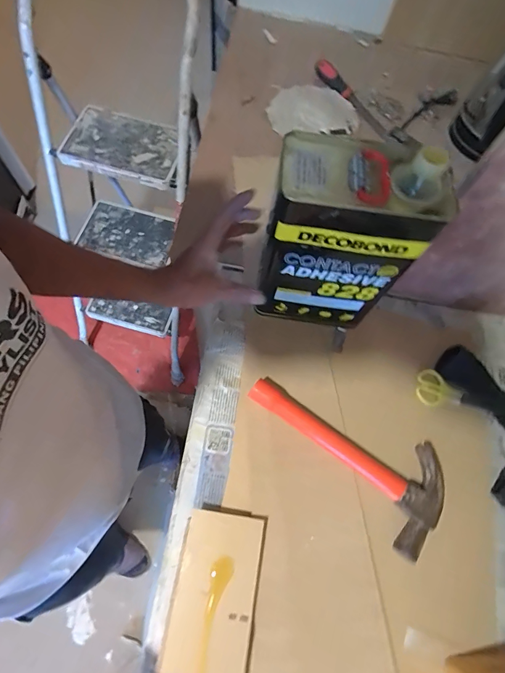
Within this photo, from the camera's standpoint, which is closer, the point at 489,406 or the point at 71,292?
the point at 71,292

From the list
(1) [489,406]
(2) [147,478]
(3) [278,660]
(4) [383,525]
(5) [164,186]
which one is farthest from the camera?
(2) [147,478]

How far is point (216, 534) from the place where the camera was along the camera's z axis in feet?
1.30

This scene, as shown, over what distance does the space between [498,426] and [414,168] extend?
37.3 centimetres

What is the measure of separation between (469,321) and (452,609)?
1.263 feet

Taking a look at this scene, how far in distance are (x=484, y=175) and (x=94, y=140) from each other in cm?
88.6

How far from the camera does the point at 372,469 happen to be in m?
0.43

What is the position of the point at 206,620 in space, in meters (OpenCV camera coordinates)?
(-0.048, 0.298, 0.365)

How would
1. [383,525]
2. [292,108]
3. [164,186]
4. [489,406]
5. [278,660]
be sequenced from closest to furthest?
[278,660] → [383,525] → [489,406] → [292,108] → [164,186]

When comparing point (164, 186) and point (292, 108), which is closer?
point (292, 108)

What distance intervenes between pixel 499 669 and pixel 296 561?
0.720 ft

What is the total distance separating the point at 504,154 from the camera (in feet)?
1.06

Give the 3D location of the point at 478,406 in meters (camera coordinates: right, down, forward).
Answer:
(0.313, 0.097, 0.495)

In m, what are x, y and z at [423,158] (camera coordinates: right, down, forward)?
(0.144, -0.149, 0.303)

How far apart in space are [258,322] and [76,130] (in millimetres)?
765

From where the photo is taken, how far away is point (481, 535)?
0.43 m

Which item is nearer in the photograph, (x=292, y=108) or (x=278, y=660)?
(x=278, y=660)

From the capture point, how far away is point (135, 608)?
3.531 ft

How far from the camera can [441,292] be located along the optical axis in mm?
534

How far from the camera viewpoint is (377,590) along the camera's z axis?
0.41m

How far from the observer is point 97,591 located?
1119mm

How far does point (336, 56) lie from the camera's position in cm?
69.5

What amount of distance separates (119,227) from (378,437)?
0.95m
